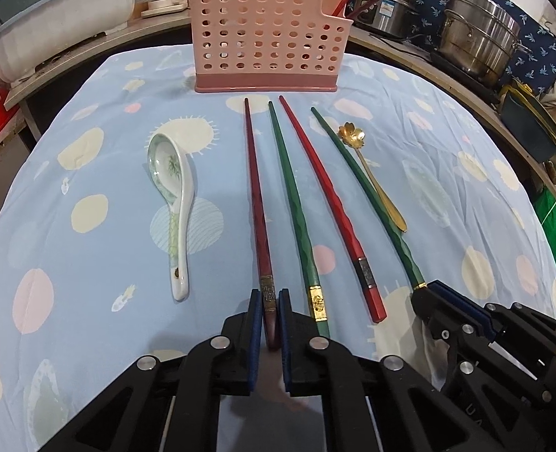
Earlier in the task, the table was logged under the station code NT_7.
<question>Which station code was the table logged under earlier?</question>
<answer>The table was logged under station code NT_7.</answer>
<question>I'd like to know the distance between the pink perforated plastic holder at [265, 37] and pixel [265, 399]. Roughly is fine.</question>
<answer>~31 cm</answer>
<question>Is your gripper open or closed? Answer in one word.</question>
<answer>Open</answer>
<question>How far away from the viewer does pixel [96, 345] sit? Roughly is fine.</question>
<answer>~9 cm</answer>
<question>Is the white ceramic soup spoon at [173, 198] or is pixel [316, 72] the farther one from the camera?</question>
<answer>pixel [316, 72]</answer>
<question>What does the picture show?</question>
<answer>A black gripper reaches over a light blue spotted tablecloth with red and green chopsticks, a white spoon, a small metal spoon and a pink perforated holder on it.</answer>
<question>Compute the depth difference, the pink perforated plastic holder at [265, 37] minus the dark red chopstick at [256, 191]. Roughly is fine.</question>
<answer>~4 cm</answer>
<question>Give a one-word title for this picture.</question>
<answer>Utensils</answer>
